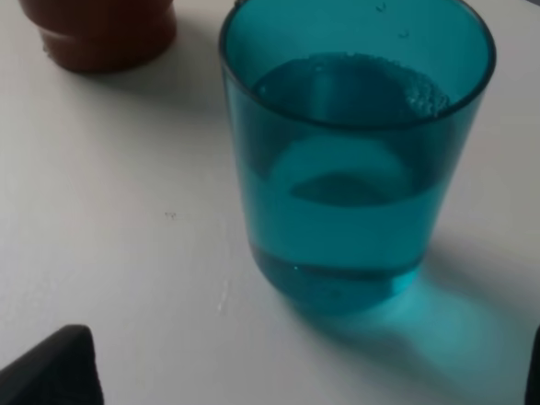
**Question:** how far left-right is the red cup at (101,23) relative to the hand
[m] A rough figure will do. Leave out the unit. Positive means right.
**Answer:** -0.09

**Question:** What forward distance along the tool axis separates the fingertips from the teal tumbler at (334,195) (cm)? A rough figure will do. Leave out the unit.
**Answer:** 4

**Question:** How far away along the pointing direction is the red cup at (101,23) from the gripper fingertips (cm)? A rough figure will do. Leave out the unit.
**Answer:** 19

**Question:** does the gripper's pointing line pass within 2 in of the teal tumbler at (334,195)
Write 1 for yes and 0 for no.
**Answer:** 1

